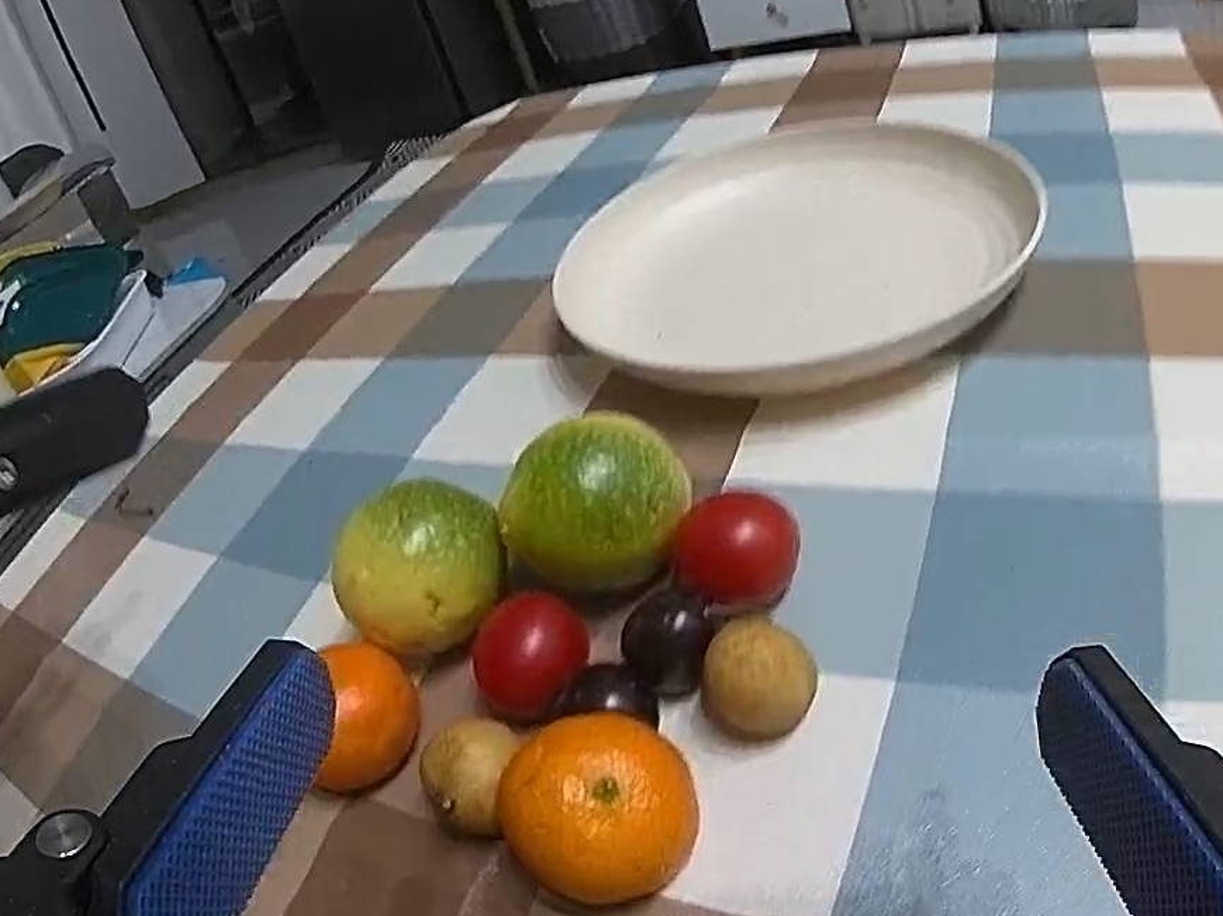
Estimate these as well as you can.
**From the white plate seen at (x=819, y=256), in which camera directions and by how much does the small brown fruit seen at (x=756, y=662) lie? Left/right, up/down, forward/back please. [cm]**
4.0 left, 12.0 down, 16.7 back

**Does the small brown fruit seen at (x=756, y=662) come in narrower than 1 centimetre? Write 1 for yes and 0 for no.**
0

